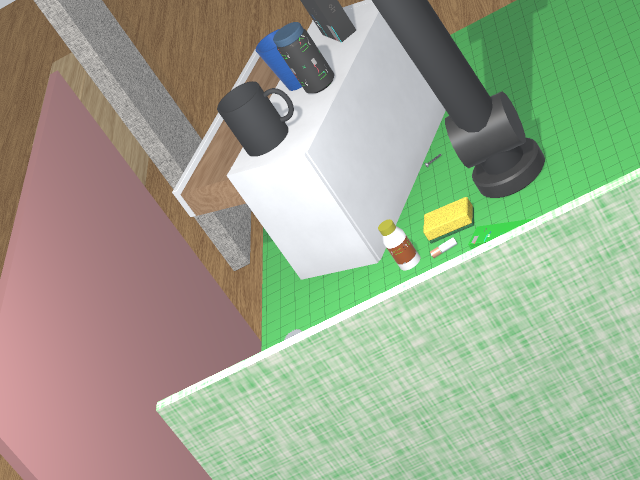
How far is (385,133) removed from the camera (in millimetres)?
3236

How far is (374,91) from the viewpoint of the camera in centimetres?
323.3

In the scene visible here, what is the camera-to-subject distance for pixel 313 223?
122.85 inches

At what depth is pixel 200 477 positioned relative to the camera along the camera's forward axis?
3422mm

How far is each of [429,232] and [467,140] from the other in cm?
18.1

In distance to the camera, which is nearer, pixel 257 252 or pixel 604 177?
pixel 604 177

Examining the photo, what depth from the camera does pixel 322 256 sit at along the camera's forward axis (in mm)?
3173

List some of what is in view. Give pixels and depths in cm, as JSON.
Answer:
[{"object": "sponge", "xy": [448, 220], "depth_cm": 306.2}, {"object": "mug", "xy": [255, 117], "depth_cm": 305.7}]

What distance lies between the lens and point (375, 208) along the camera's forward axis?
315.8cm

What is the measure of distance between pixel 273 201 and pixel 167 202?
220.4 centimetres

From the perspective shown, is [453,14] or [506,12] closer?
[506,12]

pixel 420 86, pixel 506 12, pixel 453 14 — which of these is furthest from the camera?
pixel 453 14

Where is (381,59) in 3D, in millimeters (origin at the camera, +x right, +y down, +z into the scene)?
(118, -347, 3275)

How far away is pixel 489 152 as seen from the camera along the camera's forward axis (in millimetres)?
3042

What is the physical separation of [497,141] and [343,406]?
0.67 metres

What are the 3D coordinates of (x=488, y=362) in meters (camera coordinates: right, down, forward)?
(0.253, 0.184, 2.556)

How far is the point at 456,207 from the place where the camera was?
10.107ft

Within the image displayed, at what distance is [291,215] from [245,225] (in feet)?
5.61
